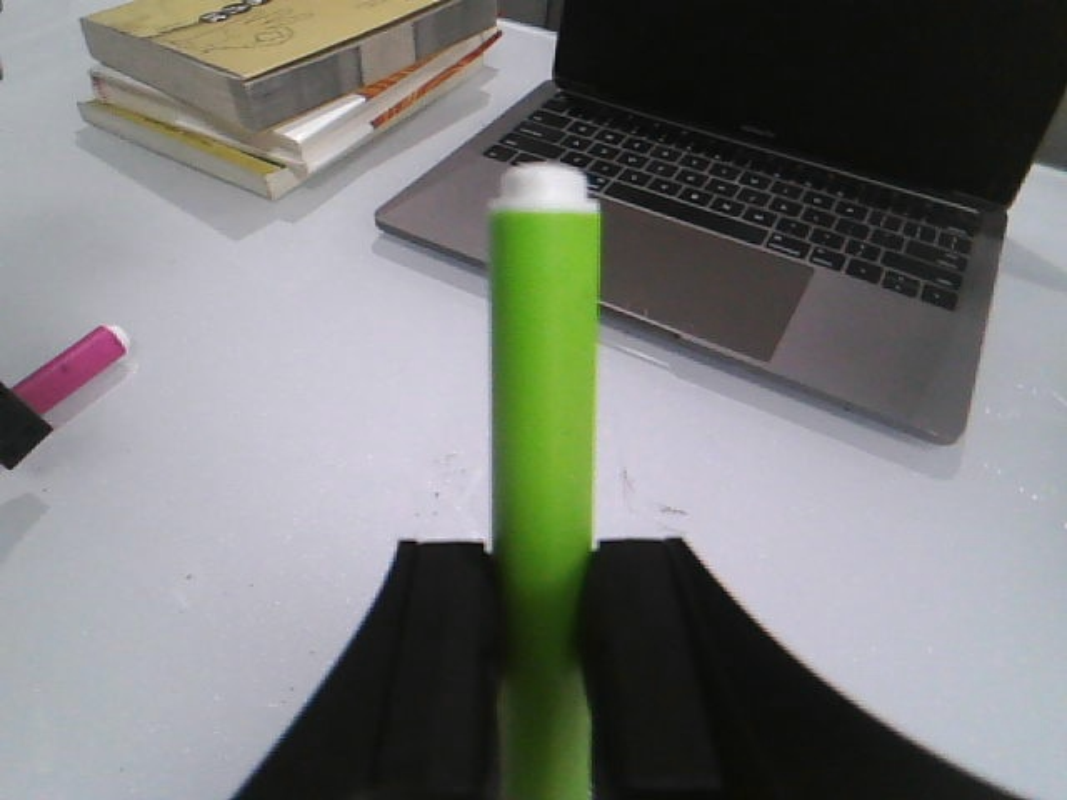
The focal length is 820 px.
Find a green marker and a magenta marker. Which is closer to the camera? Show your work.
Green marker: pixel (542, 220), depth: about 9.7 cm
Magenta marker: pixel (105, 342), depth: about 35.1 cm
Comparison: 9.7 < 35.1
Closer: green marker
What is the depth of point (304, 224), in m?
0.45
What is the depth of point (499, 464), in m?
0.11
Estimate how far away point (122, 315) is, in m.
0.38
